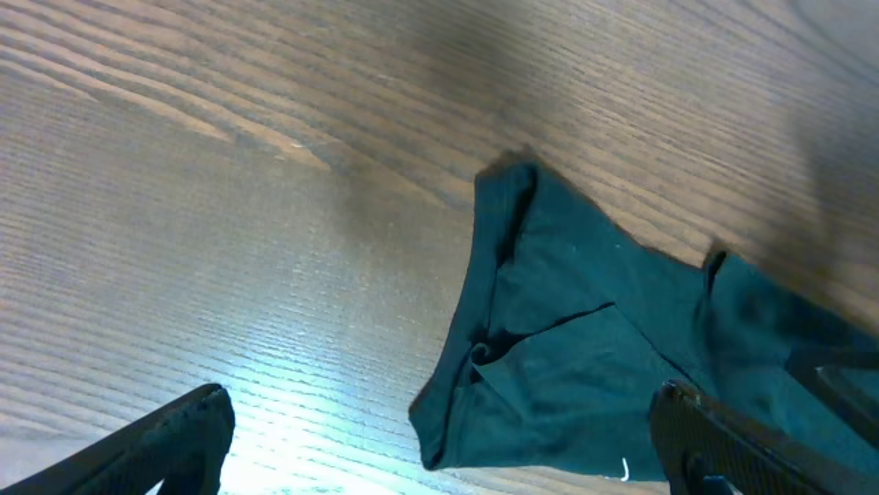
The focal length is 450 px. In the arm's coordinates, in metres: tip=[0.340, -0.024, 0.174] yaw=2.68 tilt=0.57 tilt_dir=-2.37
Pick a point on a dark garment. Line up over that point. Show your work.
Dark garment: pixel (591, 321)
Where the gripper would land: (379, 326)
Gap right in the picture ≈ 0.141 m
Gap up in the picture ≈ 0.001 m
Picture right, in the arm's axes = (cos(yaw), sin(yaw)) = (cos(2.68), sin(2.68)) = (-0.895, 0.445)
Picture up, in the arm's axes = (-sin(yaw), cos(yaw)) = (-0.445, -0.895)
Move = gap right * picture right + gap up * picture up = 0.141 * (-0.895, 0.445) + 0.001 * (-0.445, -0.895) = (-0.127, 0.062) m
Target = tip + move = (0.340, -0.024) + (-0.127, 0.062) = (0.213, 0.038) m
Length of the move = sqrt((-0.127)^2 + 0.062^2) = 0.141 m
Lined up to begin with (within 0.02 m)? 0.141 >= 0.02, so no
